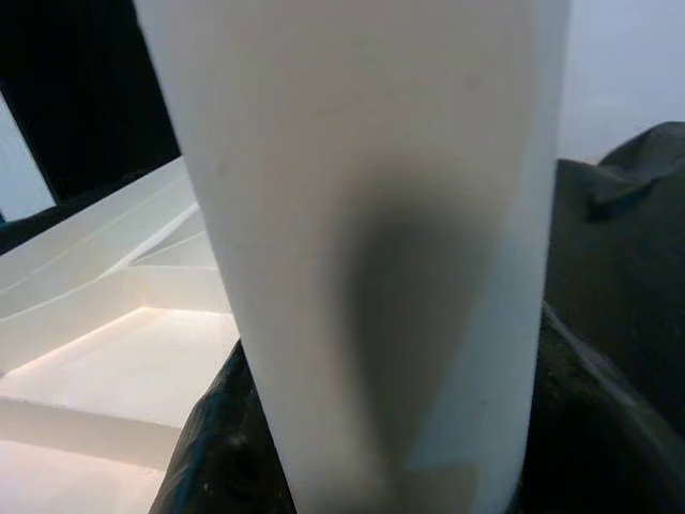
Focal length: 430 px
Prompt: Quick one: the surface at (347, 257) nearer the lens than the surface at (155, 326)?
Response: Yep

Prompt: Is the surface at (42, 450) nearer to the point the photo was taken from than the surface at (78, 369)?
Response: Yep

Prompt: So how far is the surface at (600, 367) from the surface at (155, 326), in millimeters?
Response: 247 millimeters

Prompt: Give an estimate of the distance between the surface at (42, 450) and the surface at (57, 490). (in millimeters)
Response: 25 millimeters

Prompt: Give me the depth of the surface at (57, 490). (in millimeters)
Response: 162 millimeters

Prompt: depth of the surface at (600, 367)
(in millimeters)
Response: 61 millimeters

